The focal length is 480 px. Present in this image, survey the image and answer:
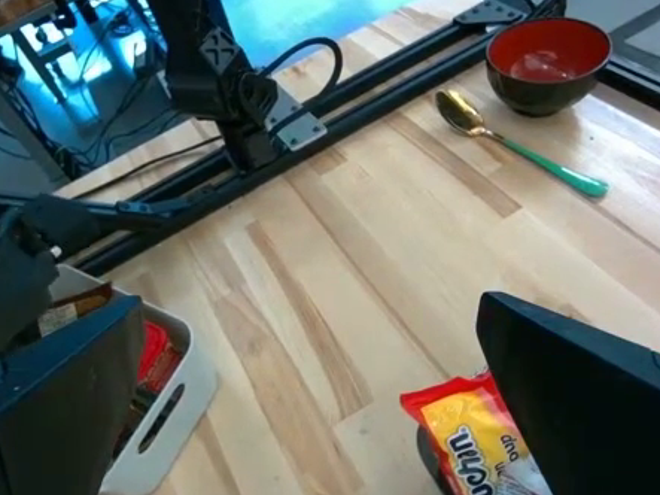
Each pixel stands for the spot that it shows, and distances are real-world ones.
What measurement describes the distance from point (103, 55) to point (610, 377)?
2.716 m

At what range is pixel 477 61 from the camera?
0.620m

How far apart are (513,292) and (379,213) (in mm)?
150

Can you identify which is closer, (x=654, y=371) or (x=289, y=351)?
(x=654, y=371)

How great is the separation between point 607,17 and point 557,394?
2.417 metres

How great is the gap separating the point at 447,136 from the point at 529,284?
0.663ft

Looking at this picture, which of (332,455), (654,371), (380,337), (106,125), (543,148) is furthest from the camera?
(106,125)

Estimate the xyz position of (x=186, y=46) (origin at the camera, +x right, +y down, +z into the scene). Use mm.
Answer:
(-130, -182, 424)

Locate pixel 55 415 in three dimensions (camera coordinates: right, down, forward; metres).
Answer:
(-0.040, 0.025, 0.068)

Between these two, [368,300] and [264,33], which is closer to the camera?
[368,300]

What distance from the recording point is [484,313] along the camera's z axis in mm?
112

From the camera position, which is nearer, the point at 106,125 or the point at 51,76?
the point at 106,125

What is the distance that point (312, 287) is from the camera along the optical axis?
1.541 ft

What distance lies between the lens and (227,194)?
54.7cm

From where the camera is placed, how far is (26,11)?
114.9cm

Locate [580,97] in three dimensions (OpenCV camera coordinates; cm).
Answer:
(25.0, -15.1, 51.2)

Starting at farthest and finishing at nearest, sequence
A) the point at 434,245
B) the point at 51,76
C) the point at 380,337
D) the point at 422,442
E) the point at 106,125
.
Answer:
the point at 51,76
the point at 106,125
the point at 434,245
the point at 380,337
the point at 422,442

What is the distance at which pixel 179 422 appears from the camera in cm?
37.6

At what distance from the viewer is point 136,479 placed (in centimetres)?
34.6

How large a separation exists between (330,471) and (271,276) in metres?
0.190

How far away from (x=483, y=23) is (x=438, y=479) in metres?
0.560

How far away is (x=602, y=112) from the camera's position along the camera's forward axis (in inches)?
21.14

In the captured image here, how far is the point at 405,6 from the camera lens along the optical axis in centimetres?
72.9
